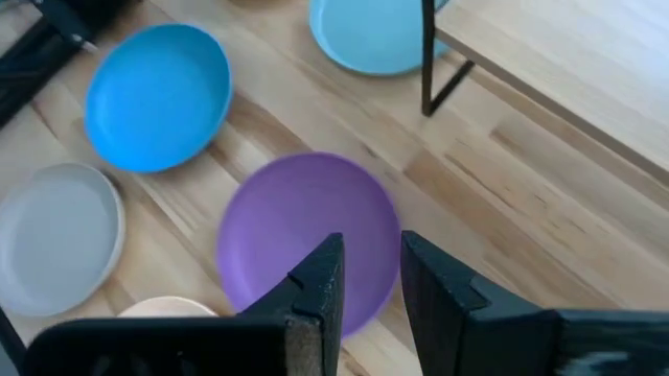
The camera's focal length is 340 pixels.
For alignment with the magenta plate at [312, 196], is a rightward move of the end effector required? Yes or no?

no

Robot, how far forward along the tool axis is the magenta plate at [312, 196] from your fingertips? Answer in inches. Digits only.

10.0

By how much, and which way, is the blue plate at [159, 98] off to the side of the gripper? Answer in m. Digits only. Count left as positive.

0.250

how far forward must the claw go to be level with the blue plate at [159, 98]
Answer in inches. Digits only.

14.1

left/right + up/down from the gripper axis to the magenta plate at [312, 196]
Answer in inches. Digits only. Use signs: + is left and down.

(1.7, 3.3)

